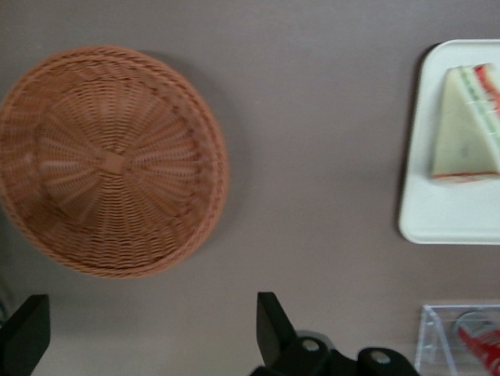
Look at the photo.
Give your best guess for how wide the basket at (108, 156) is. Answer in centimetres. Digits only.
28.9
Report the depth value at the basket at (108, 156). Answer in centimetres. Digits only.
47.2
